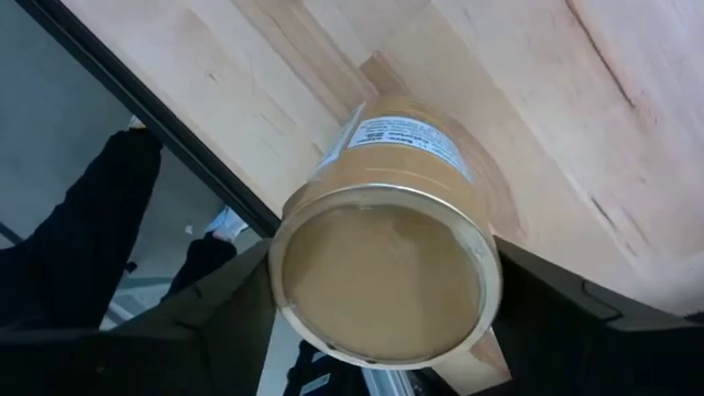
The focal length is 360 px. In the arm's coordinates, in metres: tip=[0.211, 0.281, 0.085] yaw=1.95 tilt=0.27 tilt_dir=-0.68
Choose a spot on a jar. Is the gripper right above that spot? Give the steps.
Jar: pixel (385, 248)
Where the gripper would land: (384, 255)
Gap right in the picture ≈ 0.001 m
Gap up in the picture ≈ 0.014 m
Picture right, in the arm's axes = (cos(yaw), sin(yaw)) = (cos(1.95), sin(1.95)) = (-0.370, 0.929)
Picture up, in the arm's axes = (-sin(yaw), cos(yaw)) = (-0.929, -0.370)
Move = gap right · picture right + gap up · picture up = 0.001 · (-0.370, 0.929) + 0.014 · (-0.929, -0.370) = (-0.013, -0.004) m
Goal = tip + move = (0.211, 0.281) + (-0.013, -0.004) = (0.198, 0.277) m
Length of the move = √((-0.013)² + (-0.004)²) = 0.014 m
Lined up (within 0.02 m)? 0.014 < 0.02, so yes
